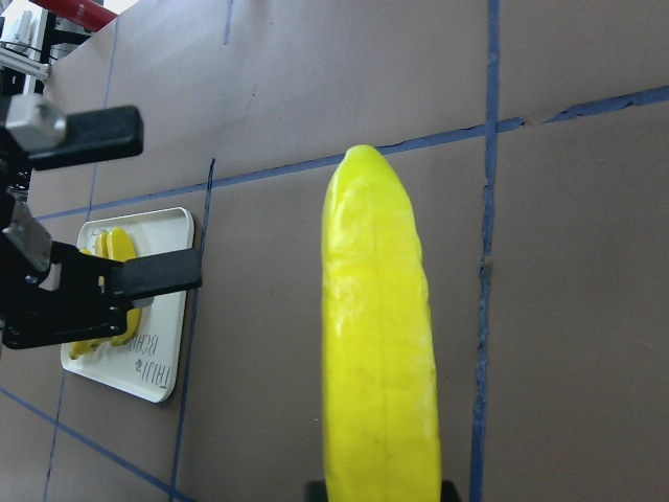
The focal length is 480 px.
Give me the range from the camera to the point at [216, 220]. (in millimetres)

636 millimetres

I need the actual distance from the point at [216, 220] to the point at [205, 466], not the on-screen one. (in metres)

0.303 metres

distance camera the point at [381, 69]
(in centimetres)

48.6 centimetres

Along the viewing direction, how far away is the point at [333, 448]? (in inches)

4.9 inches

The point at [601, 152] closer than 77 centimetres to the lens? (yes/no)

Yes

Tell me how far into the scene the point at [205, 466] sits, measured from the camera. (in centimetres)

57.2 centimetres

